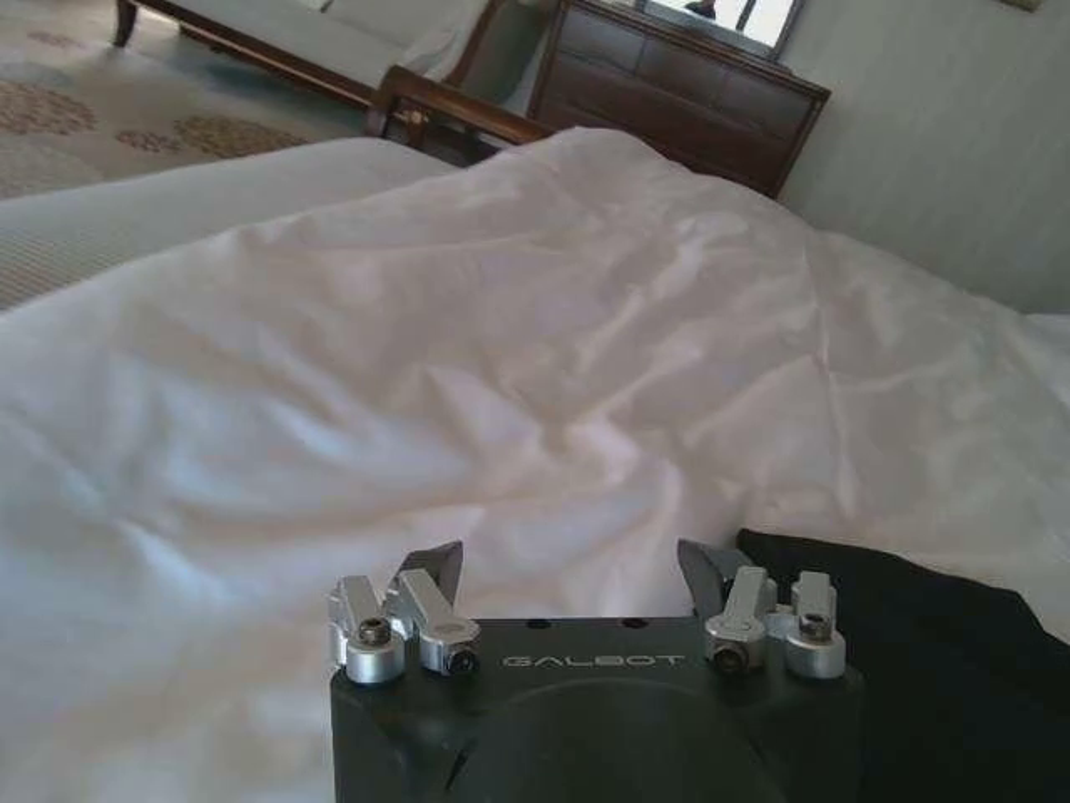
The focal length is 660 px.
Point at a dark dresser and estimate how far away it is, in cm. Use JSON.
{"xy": [626, 66], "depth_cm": 266.5}
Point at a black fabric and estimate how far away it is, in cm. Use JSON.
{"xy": [967, 678], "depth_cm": 32.2}
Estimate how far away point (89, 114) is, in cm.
220.6
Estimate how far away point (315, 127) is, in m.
2.883
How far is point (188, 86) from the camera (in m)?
2.799
